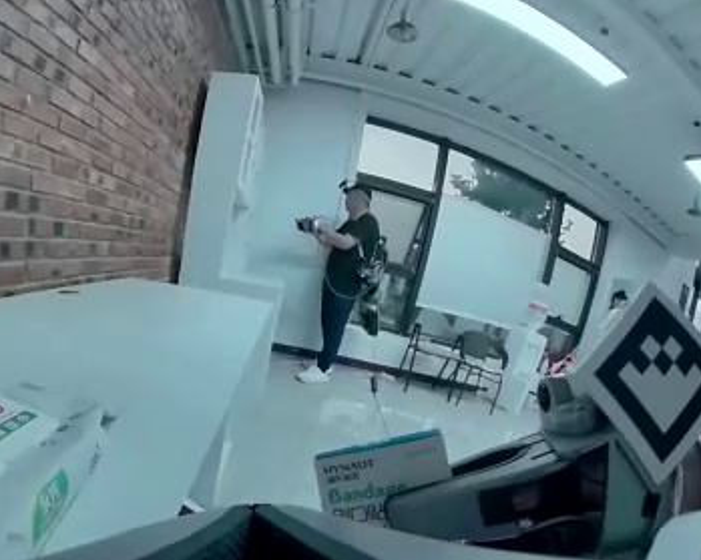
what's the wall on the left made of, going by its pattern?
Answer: rows of brick
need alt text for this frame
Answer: A person in dark clothes and a cap stands holding a device near the windows of a bright room, seen past a gripper.
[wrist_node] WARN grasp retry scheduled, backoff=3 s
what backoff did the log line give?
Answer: 3 s
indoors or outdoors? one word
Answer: indoors
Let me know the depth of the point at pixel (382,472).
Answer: 17.3 centimeters.
